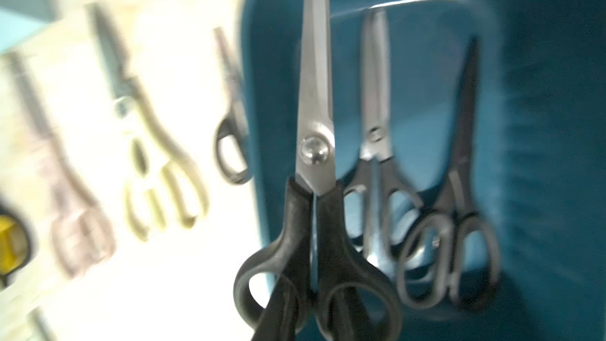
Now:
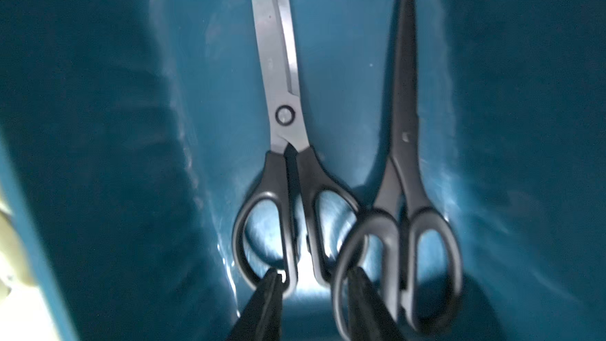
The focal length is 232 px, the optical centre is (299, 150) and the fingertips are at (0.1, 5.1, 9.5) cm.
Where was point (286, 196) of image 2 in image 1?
[369, 191]
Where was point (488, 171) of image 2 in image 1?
[526, 190]
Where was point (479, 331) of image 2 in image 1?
[509, 313]
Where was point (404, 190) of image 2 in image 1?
[455, 199]
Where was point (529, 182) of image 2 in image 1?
[556, 203]
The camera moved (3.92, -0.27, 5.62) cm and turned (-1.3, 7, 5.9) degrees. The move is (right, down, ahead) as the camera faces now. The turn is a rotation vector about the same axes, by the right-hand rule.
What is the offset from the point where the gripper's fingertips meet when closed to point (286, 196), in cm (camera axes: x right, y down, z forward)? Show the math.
Same point in image 1: (369, 191)
Lens distortion: small
Without the rotation = (369, 191) rotated by (1.3, -7, -5.9) degrees = (342, 179)
Disparity in x = 342 - 286 = 56 px
Pixels from centre = 342 - 299 = 43 px
Depth = (focal length · move right - pixels from centre · move ahead) / disparity = (232 · 3.92 - 43 · 5.62) / 56 = (909.44 - 241.66) / 56 = 667.78 / 56 = 11.9 cm
Right of the camera ≈ -0.7 cm
Down from the camera ≈ 2.2 cm
From the fingertips = (right, down, depth) - fingertips = (-0.7, 2.2, 11.9) - (0.1, 5.1, 9.5) = (-0.8, -2.9, 2.4) cm
Between the fingers? no
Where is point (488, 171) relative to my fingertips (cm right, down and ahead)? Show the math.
Same point in image 1: (526, 190)
Lens distortion: small
Without the rotation = (526, 190) rotated by (1.3, -7, -5.9) degrees = (478, 161)
Disparity in x = 478 - 488 = -10 px
Pixels from centre = 478 - 299 = 179 px
Depth = (focal length · move right - pixels from centre · move ahead) / disparity = (232 · 3.92 - 179 · 5.62) / (-10) = (909.44 - 1005.98) / (-10) = -96.54 / (-10) = 9.7 cm
Right of the camera = (x - centre x) · depth / focal length = (488 - 299) · 9.7 / 232 = 7.9 cm
Down from the camera = (y - centre y) · depth / focal length = (171 - 150) · 9.7 / 232 = 0.9 cm
From the fingertips = (right, down, depth) - fingertips = (7.9, 0.9, 9.7) - (0.1, 5.1, 9.5) = (7.8, -4.2, 0.2) cm
Between the fingers? no
